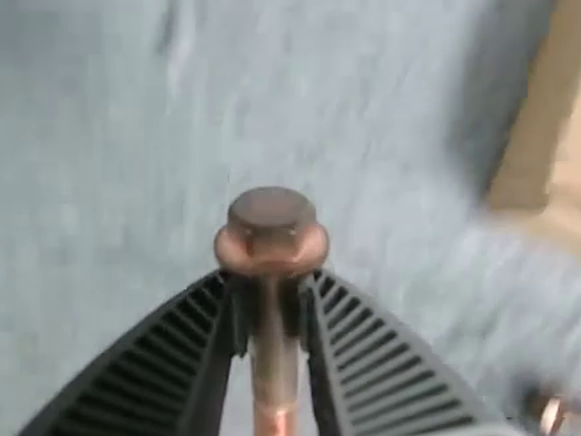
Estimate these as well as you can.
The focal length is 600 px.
In camera coordinates, point (47, 327) has a depth of 26.7 cm.
The camera sees point (116, 231) at a depth of 27.1 cm.
From the look of it, point (248, 399) is 27.1 cm from the camera.
